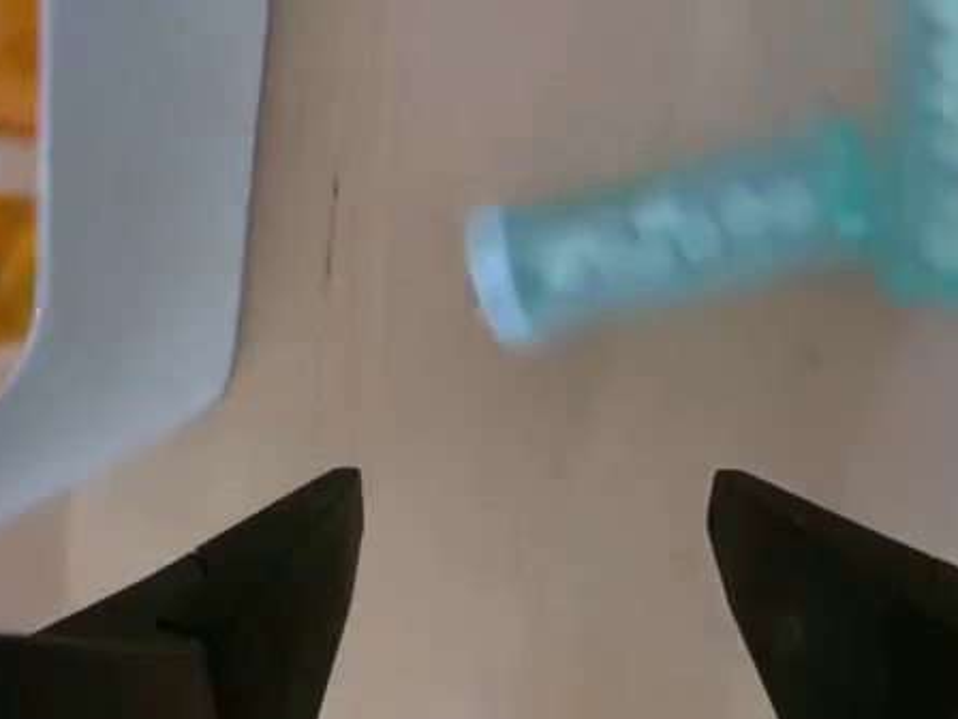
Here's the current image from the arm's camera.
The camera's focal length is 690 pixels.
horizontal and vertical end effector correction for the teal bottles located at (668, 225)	right by 3cm; up by 4cm
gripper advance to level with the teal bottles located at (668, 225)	4cm
